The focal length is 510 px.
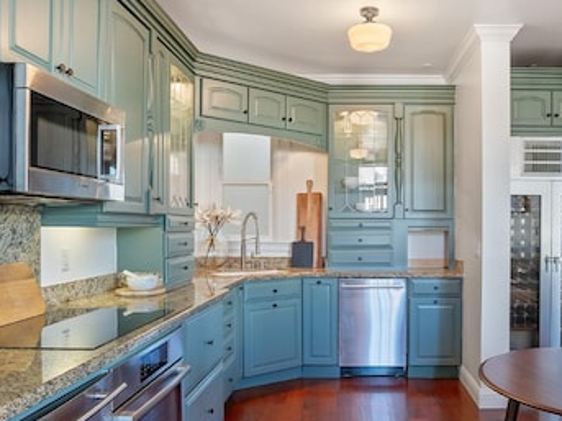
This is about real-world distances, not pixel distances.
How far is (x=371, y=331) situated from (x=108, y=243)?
209cm

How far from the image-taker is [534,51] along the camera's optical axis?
3886mm

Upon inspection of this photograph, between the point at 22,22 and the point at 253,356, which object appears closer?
the point at 22,22

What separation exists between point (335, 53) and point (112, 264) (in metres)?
2.29

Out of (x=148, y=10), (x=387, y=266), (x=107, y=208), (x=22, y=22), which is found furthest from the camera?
(x=387, y=266)

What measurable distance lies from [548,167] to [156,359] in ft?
10.7

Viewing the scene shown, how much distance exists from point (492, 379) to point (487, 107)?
7.19 feet

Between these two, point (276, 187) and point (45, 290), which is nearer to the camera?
point (45, 290)

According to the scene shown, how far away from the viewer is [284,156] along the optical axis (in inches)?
182

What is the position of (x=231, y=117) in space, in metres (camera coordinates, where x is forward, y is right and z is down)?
(3.89, -0.34, -0.68)

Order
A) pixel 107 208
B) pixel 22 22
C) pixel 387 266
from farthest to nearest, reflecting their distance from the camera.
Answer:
1. pixel 387 266
2. pixel 107 208
3. pixel 22 22

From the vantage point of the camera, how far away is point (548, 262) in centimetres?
373

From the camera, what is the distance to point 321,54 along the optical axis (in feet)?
13.6

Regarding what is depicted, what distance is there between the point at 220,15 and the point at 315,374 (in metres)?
2.79

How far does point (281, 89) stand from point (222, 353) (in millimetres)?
2158

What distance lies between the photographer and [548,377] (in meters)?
1.71

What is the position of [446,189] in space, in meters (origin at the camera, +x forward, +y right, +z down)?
(4.27, 1.44, -0.18)

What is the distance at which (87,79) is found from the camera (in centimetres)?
228

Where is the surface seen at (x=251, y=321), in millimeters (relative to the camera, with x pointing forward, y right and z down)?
(3790, -200, 822)

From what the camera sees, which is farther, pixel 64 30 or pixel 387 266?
pixel 387 266

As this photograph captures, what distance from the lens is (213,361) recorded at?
287 cm

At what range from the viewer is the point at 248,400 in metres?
3.68

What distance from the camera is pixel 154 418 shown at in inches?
78.3
